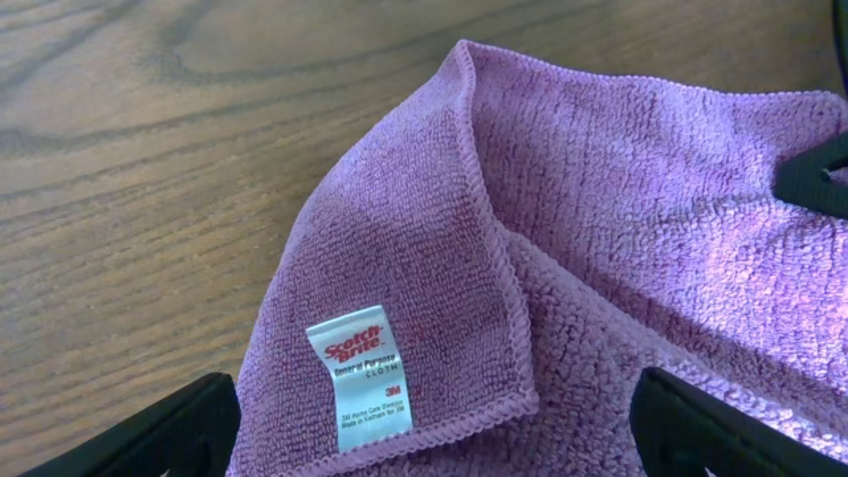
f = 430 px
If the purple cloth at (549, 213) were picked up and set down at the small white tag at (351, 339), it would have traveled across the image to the left.
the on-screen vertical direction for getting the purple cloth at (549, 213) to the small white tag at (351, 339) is down
